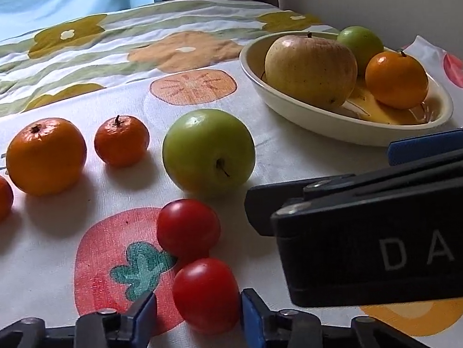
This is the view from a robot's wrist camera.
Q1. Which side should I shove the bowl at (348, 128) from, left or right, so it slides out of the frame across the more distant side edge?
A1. Right.

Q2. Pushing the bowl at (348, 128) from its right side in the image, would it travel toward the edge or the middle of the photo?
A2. The middle.

